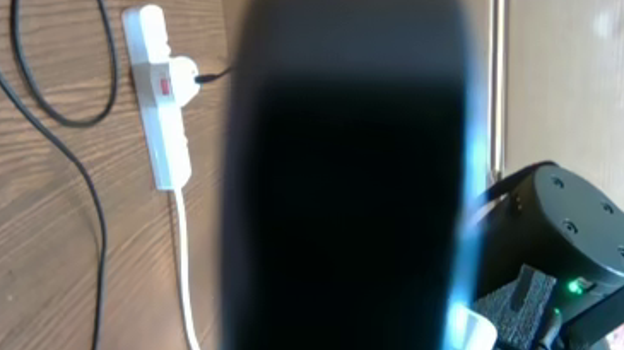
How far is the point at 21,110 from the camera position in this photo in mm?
416

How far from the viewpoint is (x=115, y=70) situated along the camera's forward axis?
56.1cm

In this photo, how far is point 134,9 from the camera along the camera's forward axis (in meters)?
0.583

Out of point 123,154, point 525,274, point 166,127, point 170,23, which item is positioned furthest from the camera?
point 170,23

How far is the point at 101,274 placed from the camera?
1.695 ft

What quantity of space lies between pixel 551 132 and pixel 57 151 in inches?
29.45

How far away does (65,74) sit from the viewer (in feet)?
1.557

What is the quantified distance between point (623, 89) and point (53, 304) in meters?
0.848

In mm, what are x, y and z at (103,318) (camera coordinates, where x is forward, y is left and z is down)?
(516, 200, 137)

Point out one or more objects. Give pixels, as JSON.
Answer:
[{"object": "phone", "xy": [346, 145]}]

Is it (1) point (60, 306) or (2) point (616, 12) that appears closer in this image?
(1) point (60, 306)

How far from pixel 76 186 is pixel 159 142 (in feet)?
0.506

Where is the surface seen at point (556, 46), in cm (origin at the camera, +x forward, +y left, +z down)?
(87.3, -37.3, -19.5)

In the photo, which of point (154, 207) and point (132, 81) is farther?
point (154, 207)

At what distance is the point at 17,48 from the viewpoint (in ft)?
1.363

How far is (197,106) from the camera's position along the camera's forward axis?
773mm

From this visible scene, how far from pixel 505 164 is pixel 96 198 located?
66.7 cm

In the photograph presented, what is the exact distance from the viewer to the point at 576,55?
87.2cm
